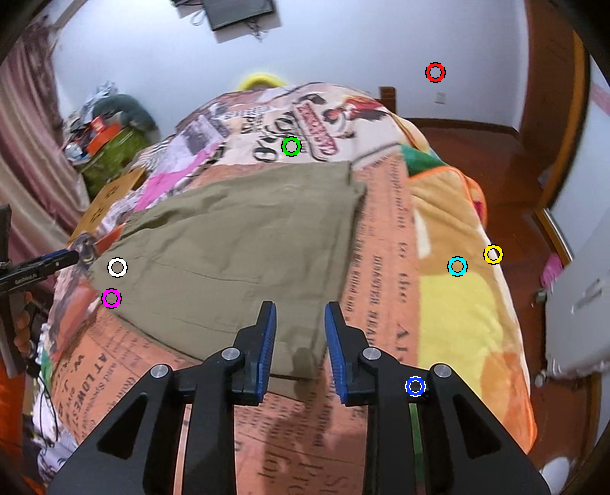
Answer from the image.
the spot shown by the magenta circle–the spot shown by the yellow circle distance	0.480 m
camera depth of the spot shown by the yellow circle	0.234 m
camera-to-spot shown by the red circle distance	1.052 m
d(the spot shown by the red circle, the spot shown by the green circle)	1.557 m
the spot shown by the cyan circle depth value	0.238 m
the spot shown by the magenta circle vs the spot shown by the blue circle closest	the spot shown by the blue circle
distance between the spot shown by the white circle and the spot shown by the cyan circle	0.436 m
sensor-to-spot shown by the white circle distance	0.247 m
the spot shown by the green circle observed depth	0.422 m
